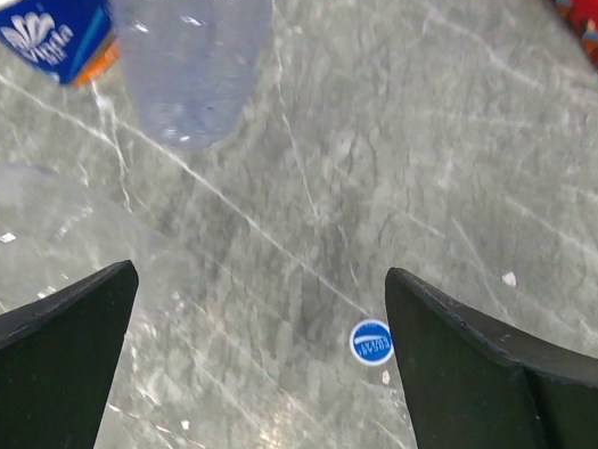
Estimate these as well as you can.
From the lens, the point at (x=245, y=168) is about 35.7 centimetres away.
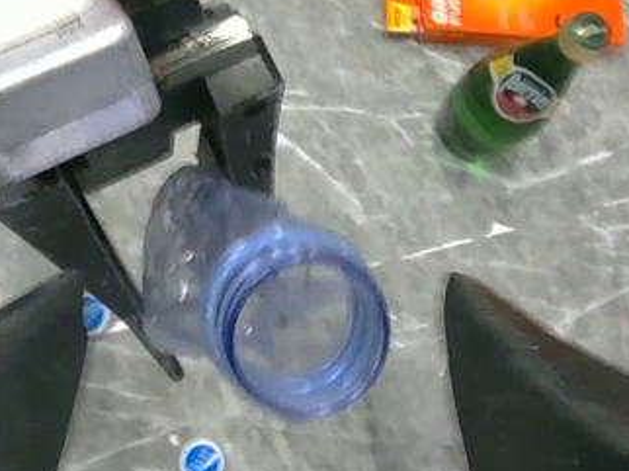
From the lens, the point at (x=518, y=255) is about 61.8 centimetres away.
